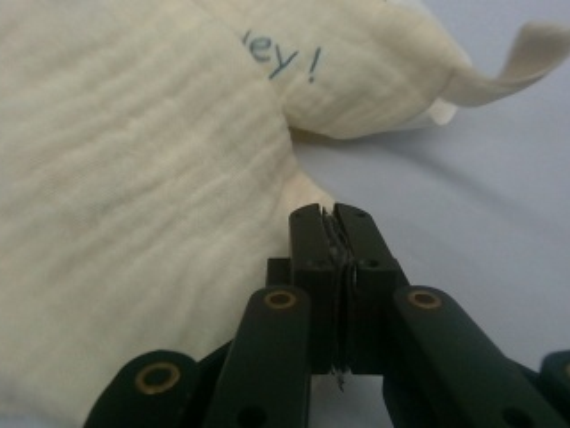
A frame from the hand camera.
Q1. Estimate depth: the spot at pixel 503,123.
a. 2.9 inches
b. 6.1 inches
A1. b

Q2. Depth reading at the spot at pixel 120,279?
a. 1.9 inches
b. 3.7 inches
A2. b

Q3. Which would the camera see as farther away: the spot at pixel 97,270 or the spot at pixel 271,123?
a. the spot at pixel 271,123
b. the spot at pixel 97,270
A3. a

